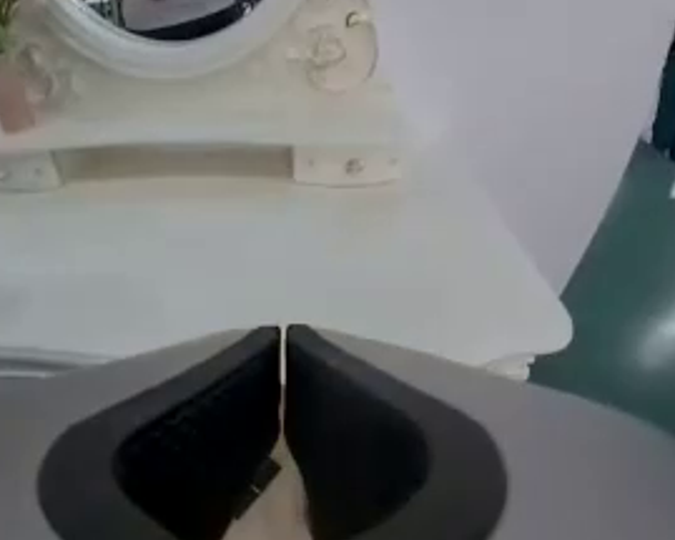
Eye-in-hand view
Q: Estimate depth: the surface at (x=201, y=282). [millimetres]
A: Around 432 mm
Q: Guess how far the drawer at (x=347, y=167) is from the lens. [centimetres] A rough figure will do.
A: Around 53 cm
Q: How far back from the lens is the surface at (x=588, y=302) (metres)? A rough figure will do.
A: Around 1.64 m
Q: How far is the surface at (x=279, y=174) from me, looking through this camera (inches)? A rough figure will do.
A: Around 23 in
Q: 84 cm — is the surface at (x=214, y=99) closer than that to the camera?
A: Yes
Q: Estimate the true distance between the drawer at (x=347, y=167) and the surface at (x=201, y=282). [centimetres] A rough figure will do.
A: Around 26 cm
